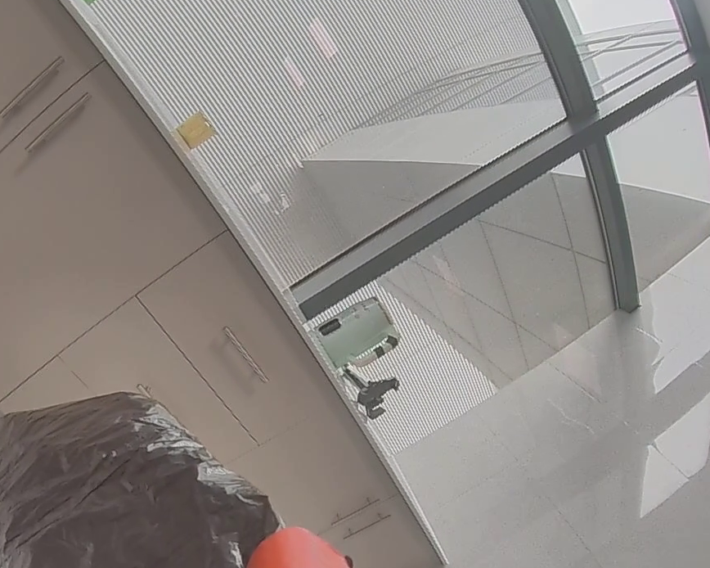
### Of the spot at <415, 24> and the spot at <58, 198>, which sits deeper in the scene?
spot at <415, 24>

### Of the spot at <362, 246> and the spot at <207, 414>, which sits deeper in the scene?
spot at <362, 246>

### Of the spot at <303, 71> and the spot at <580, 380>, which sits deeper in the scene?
spot at <580, 380>

